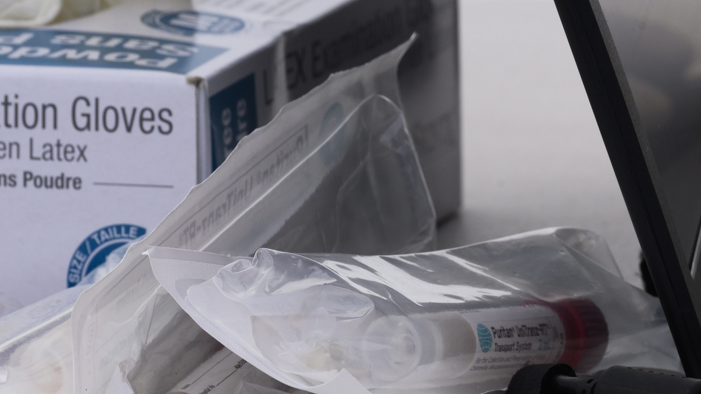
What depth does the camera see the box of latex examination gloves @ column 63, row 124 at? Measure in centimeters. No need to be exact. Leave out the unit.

49

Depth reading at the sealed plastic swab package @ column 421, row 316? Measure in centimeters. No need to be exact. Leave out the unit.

43

